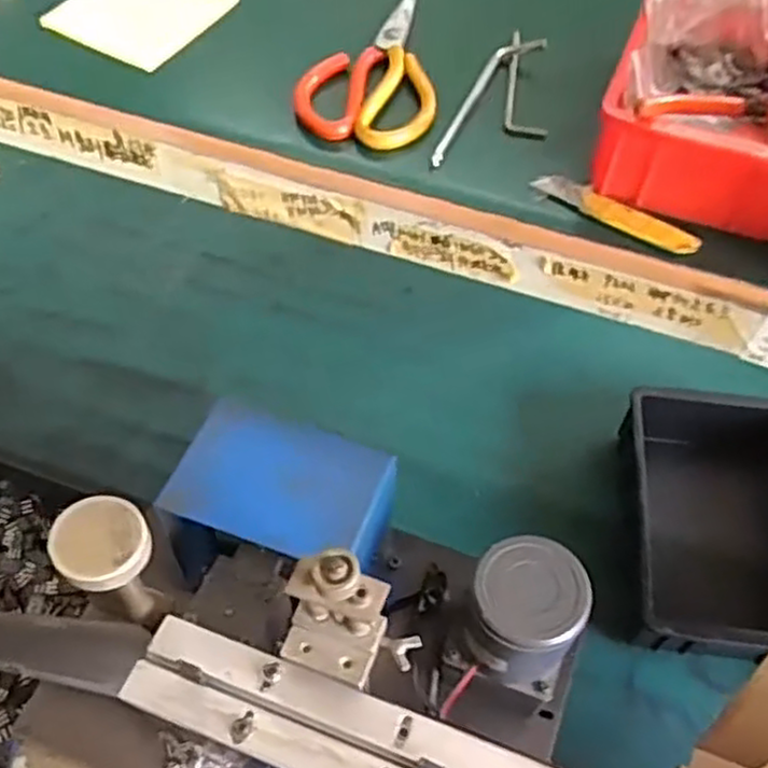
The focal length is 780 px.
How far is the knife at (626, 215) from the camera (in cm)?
47.2
